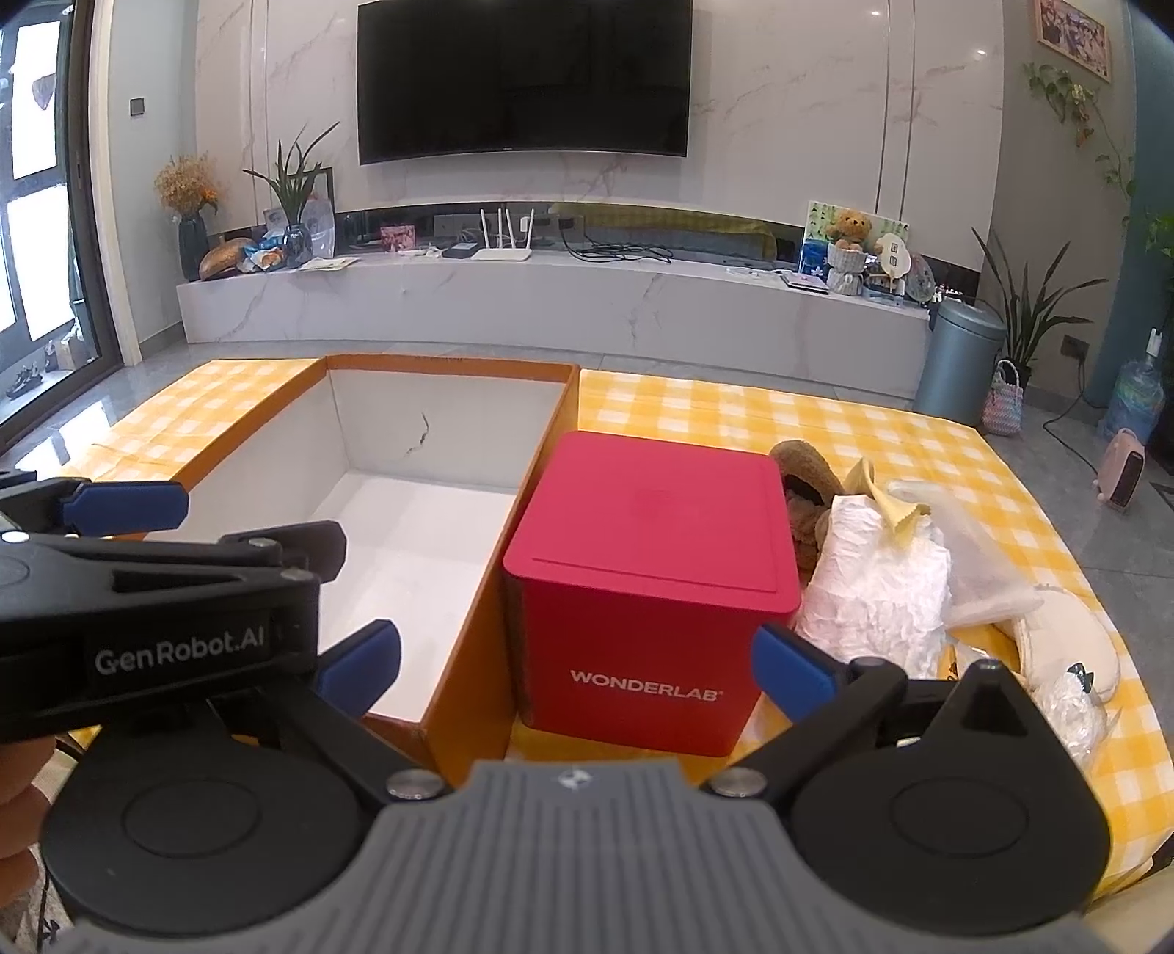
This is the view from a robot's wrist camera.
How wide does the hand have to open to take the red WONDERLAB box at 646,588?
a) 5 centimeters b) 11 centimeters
b
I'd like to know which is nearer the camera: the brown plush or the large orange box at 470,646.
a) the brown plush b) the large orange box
b
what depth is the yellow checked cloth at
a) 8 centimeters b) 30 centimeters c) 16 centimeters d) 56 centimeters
d
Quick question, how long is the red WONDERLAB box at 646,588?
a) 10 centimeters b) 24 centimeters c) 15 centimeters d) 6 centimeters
c
